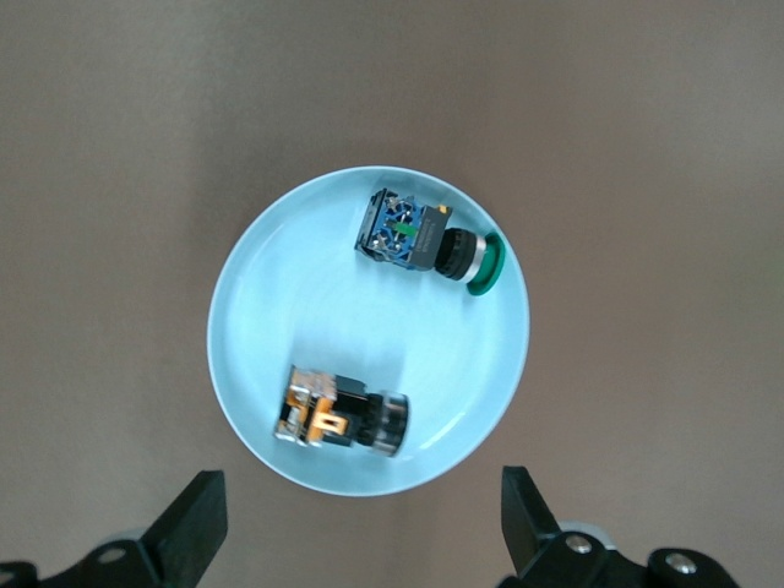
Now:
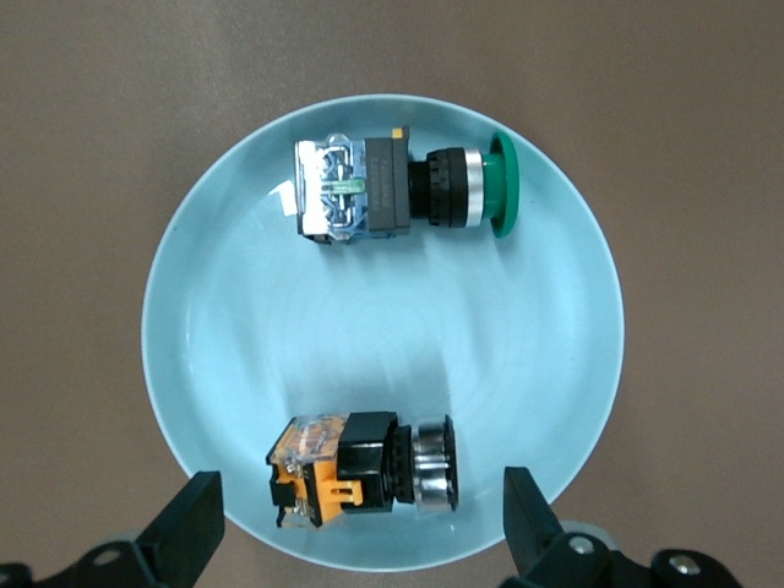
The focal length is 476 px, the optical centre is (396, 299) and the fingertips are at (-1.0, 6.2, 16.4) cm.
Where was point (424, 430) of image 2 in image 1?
[393, 401]
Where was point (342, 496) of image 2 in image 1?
[329, 426]
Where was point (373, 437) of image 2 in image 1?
[359, 394]
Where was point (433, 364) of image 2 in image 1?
[396, 360]
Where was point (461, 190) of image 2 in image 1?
[468, 260]
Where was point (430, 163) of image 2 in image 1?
[456, 236]
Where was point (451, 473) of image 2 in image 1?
[402, 433]
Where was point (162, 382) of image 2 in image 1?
[218, 305]
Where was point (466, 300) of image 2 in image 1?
[432, 326]
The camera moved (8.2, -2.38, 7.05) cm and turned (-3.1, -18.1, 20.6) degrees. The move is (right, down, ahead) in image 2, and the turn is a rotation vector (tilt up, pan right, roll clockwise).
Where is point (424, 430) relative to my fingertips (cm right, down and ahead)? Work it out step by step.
Match in image 1: (393, 401)
Lens distortion: small
With the camera's turn undone = (393, 401) rotated by (3.1, 18.1, -20.6) degrees = (579, 346)
Disparity in x = 579 - 424 = 155 px
Pixels from centre = 579 - 396 = 183 px
Depth = (focal length * move right - pixels from centre * move ahead) / disparity = (476 * 8.2 - 183 * 7.05) / 155 = (3903.2 - 1290.15) / 155 = 2613.05 / 155 = 16.9 cm
Right of the camera = (x - centre x) * depth / focal length = (424 - 396) * 16.9 / 476 = 1.0 cm
Down from the camera = (y - centre y) * depth / focal length = (430 - 299) * 16.9 / 476 = 4.7 cm
Offset = (right, down, depth) - fingertips = (1.0, 4.7, 16.9) - (-1.0, 6.2, 16.4) = (2.0, -1.5, 0.5) cm
Between the fingers? maybe
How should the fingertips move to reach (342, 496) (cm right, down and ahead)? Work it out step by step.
Match in image 1: (329, 426)
Lens distortion: small
With the camera's turn undone = (329, 426) rotated by (3.1, 18.1, -20.6) degrees = (523, 390)
Disparity in x = 523 - 342 = 181 px
Pixels from centre = 523 - 396 = 127 px
Depth = (focal length * move right - pixels from centre * move ahead) / disparity = (476 * 8.2 - 127 * 7.05) / 181 = (3903.2 - 895.35) / 181 = 3007.85 / 181 = 16.6 cm
Right of the camera = (x - centre x) * depth / focal length = (342 - 396) * 16.6 / 476 = -1.9 cm
Down from the camera = (y - centre y) * depth / focal length = (496 - 299) * 16.6 / 476 = 6.9 cm
Offset = (right, down, depth) - fingertips = (-1.9, 6.9, 16.6) - (-1.0, 6.2, 16.4) = (-0.9, 0.7, 0.2) cm
Between the fingers? yes
